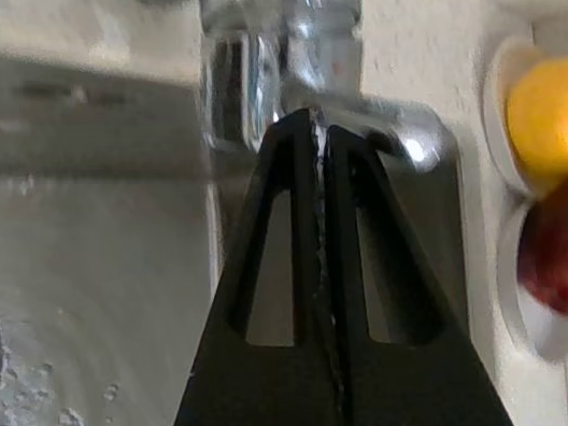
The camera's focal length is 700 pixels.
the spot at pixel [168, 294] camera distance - 522 mm
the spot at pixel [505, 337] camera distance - 457 mm
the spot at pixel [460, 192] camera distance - 460 mm
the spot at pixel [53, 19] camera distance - 214 mm
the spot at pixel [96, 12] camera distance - 227 mm
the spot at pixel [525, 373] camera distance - 472 mm
